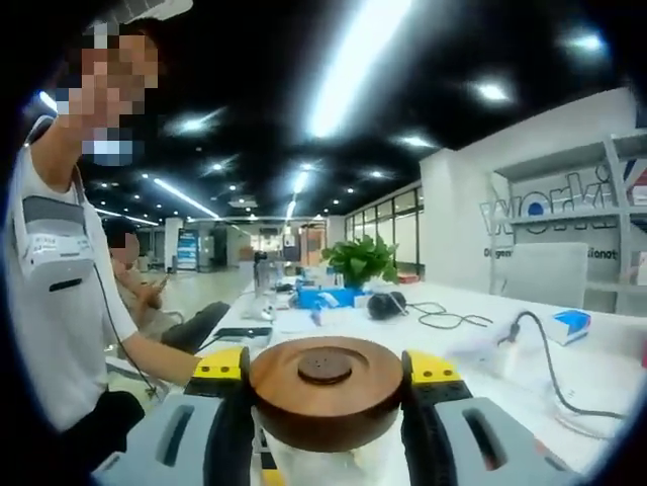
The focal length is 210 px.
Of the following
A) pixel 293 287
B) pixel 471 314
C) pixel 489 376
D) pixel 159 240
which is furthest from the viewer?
pixel 159 240

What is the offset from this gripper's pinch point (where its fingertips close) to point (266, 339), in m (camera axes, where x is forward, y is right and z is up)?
(0.369, -0.183, -0.175)

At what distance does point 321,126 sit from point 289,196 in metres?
2.96

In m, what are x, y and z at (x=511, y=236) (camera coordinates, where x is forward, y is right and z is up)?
(1.941, 2.165, 0.162)

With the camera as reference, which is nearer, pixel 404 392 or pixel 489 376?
pixel 404 392

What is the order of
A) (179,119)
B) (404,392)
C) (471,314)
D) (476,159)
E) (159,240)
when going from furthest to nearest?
(159,240) > (476,159) > (179,119) > (471,314) > (404,392)

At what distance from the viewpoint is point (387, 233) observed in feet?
18.23

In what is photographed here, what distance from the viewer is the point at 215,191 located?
4539 millimetres

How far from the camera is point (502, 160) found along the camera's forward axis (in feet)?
6.46

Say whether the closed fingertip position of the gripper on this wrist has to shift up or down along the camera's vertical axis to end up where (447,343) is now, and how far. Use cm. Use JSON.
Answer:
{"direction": "down", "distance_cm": 17.8}

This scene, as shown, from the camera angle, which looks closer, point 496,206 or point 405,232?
point 496,206

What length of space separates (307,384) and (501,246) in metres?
2.92

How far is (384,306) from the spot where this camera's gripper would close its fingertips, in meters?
0.58

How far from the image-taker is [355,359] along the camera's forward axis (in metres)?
0.09

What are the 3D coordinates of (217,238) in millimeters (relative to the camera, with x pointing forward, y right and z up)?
(5159, -3106, 303)

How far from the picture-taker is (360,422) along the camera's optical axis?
6.1cm

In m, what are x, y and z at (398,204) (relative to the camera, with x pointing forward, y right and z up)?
(5.096, 1.634, 1.141)

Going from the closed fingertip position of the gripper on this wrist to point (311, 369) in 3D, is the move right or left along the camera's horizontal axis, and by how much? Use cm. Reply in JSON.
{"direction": "left", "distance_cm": 2.1}

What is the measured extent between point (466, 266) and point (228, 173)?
4591 mm

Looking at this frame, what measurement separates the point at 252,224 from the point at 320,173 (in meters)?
2.44

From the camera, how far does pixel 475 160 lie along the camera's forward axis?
2.44 metres

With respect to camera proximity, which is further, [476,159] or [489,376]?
[476,159]

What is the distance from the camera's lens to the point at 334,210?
19.011 feet

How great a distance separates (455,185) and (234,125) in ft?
10.94

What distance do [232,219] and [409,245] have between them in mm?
4604

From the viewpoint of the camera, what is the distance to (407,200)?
4759 mm

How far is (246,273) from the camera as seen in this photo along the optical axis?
14.819 feet
